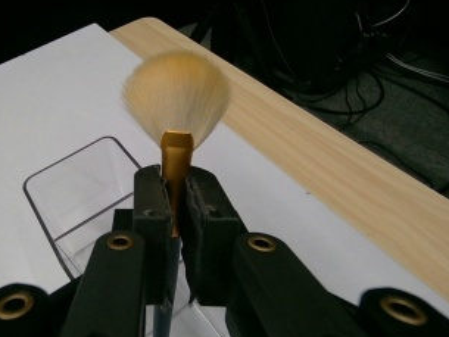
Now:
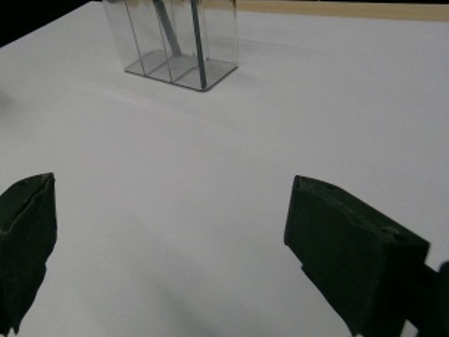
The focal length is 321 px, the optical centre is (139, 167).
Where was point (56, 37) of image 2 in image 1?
[27, 94]
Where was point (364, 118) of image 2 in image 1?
out of view
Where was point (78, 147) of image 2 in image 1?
out of view
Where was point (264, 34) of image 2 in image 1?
hidden
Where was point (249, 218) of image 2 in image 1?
out of view
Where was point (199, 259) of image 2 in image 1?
out of view
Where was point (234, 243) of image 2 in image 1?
out of view
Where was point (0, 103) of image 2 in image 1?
out of view
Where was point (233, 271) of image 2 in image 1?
out of view
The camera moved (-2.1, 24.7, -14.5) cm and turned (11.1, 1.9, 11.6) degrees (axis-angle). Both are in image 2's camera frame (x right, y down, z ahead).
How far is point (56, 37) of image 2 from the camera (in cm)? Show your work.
Same point in image 1: (27, 94)
Lens distortion: small
With the camera's turn undone = (27, 94) rotated by (-11.1, -1.9, -11.6) degrees = (11, 181)
Shift in y = 181 - 37 = 144 px
Pixels from centre = 181 - 167 = 14 px
Depth = (focal length * move down - pixels from centre * move ahead) / shift = (321 * 24.7 - 14 * (-14.5)) / 144 = (7928.7 - (-203)) / 144 = 8131.7 / 144 = 56.5 cm
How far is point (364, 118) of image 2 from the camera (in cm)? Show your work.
Same point in image 1: out of view, so can't triangulate
Depth ≈ 22.6 cm
